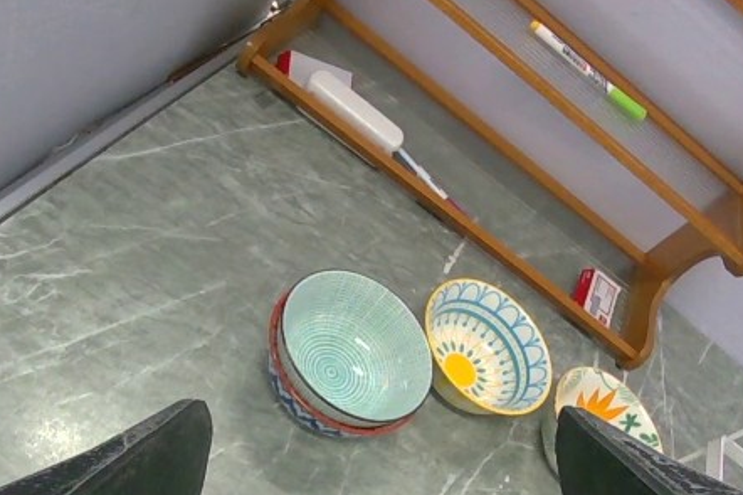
Do you know how far the fingertips are from the teal bowl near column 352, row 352?

Looks like 0.310 m.

